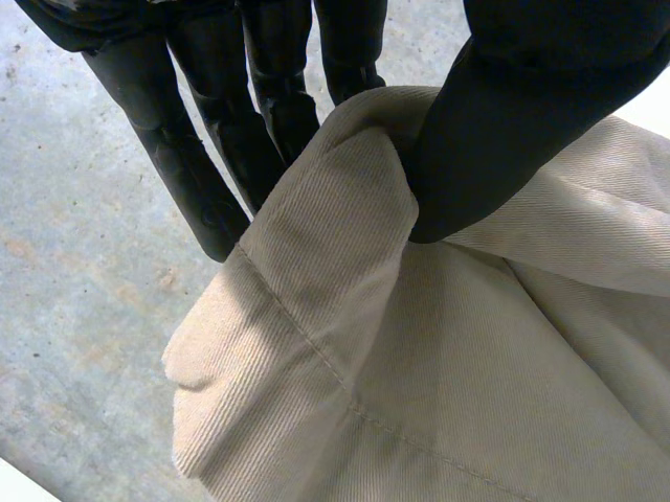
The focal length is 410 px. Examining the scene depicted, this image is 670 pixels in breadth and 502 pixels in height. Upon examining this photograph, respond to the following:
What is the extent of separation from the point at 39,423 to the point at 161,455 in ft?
0.57

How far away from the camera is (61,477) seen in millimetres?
582

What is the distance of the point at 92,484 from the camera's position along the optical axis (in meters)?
0.59

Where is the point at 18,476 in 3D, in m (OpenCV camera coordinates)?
(-0.439, 0.307, 0.564)

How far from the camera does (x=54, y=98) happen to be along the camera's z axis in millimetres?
605

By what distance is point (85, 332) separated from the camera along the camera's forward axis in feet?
1.96

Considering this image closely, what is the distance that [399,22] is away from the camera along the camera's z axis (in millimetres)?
739

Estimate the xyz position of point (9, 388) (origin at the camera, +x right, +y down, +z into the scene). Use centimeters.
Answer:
(-45.9, 18.9, 57.3)

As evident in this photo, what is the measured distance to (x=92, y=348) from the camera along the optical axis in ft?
1.96

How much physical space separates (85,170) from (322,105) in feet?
1.27

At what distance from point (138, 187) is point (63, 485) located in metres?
0.44

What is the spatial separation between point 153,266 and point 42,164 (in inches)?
8.47

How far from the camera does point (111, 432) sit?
599 millimetres

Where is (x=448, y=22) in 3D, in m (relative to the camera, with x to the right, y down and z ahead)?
(0.210, -0.435, 0.762)

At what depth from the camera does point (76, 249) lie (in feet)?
1.97

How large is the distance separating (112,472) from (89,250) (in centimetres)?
32.8

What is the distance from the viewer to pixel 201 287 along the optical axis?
639mm

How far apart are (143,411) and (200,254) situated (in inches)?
9.80
